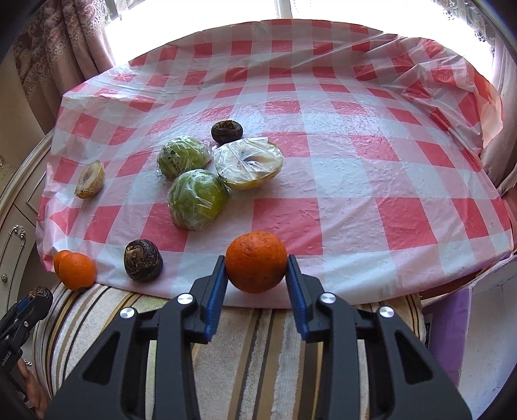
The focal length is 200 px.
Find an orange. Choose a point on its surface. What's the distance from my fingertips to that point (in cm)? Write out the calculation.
Where the fingertips would meet: at (259, 267), depth ≈ 12.9 cm
Orange: at (257, 256), depth ≈ 10.4 cm
Ahead = object depth - fingertip depth = 10.4 - 12.9 = -2.5 cm
Right of the fingertips ≈ -0.1 cm
Down from the fingertips ≈ -1.4 cm
Straight-line distance = √(ahead² + right² + down²) = √((-2.5)² + (-0.1)² + (-1.4)²) = 2.9 cm
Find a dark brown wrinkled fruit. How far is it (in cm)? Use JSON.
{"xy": [142, 258], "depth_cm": 14.0}
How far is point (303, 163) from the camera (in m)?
0.203
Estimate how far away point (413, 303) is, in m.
0.116
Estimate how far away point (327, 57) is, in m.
0.383
